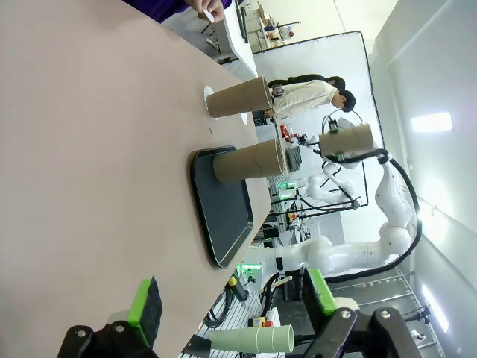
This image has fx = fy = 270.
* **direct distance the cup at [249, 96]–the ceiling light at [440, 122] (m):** 3.02
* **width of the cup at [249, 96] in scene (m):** 0.07
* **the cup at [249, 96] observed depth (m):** 0.64
